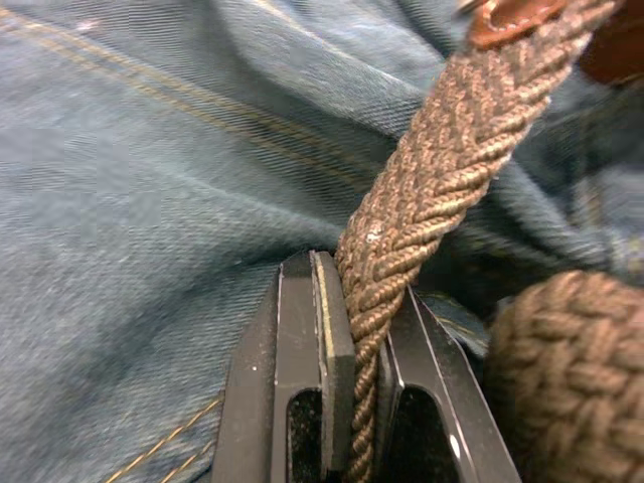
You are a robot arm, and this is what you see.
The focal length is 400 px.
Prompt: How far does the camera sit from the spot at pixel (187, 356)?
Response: ~82 millimeters

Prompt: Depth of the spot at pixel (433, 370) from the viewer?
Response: ~60 millimeters

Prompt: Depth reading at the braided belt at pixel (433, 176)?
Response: ~64 millimeters

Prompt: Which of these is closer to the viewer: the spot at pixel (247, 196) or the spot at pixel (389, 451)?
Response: the spot at pixel (389, 451)

